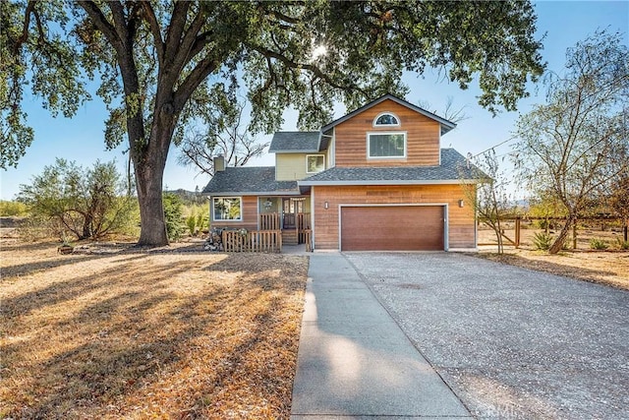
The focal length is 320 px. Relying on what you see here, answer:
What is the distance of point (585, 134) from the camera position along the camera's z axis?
1145 cm

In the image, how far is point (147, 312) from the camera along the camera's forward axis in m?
4.92

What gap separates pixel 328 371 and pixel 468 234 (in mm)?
11243

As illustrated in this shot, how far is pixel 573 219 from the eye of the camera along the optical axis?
39.2 ft

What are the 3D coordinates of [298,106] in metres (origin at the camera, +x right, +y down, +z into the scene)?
(-0.92, -5.88, 18.11)

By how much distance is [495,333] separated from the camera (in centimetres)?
418

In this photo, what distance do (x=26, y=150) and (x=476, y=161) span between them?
793 inches

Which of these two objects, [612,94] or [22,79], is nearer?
[612,94]

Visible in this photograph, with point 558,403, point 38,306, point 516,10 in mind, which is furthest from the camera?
point 516,10

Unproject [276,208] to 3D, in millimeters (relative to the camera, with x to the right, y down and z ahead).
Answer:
(-2089, -109, 17547)

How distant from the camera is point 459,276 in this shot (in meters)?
7.86

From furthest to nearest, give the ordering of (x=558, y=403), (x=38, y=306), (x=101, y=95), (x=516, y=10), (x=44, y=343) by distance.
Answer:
(x=101, y=95) → (x=516, y=10) → (x=38, y=306) → (x=44, y=343) → (x=558, y=403)

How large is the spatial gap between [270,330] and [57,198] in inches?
665

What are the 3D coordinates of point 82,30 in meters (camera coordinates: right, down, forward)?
(-11.09, -8.58, 15.16)

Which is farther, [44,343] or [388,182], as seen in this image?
[388,182]

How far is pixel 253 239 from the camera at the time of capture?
13250 mm

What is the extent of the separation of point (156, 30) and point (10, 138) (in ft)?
28.9

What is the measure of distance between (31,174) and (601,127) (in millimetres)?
24010

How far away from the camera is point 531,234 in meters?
18.6

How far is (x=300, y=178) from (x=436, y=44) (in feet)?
30.3

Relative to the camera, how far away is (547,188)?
39.7 feet

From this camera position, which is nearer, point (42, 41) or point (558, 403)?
point (558, 403)

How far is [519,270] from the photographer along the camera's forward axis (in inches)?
343
